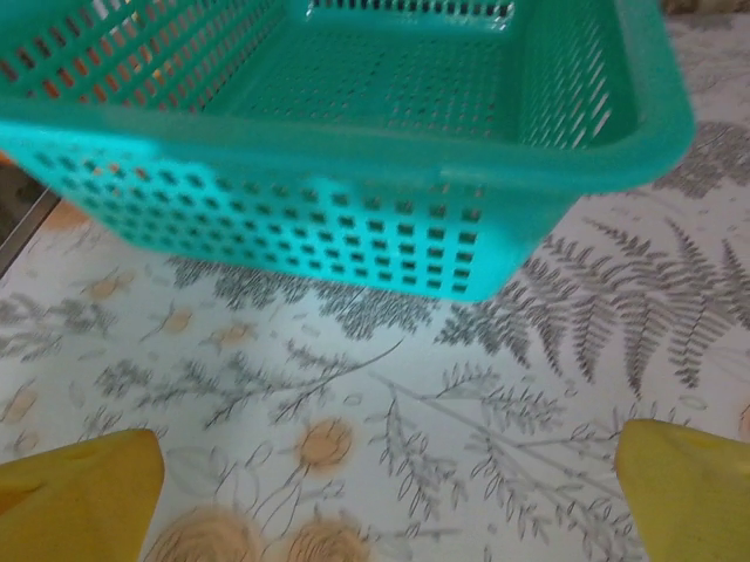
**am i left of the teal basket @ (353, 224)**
No

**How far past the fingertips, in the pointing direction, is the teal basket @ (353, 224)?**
8.9 cm

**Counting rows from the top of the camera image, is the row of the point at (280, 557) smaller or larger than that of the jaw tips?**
Larger

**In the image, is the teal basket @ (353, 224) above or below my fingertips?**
Above

